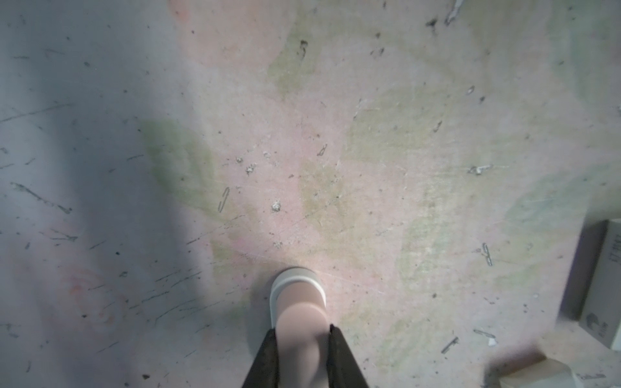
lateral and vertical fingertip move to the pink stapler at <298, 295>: 0.0 inches left / 0.7 inches up
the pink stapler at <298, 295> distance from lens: 3.6 inches
